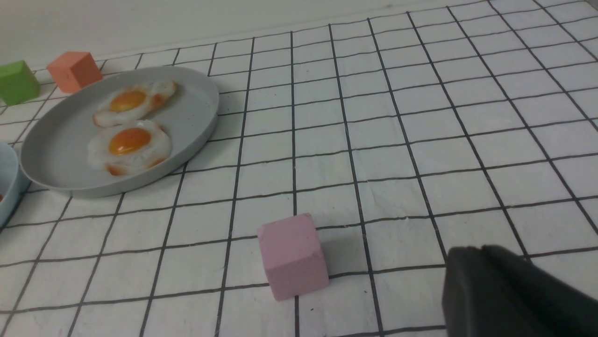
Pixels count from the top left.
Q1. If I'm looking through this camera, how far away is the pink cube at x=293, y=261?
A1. 240 millimeters

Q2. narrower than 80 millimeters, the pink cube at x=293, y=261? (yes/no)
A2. yes

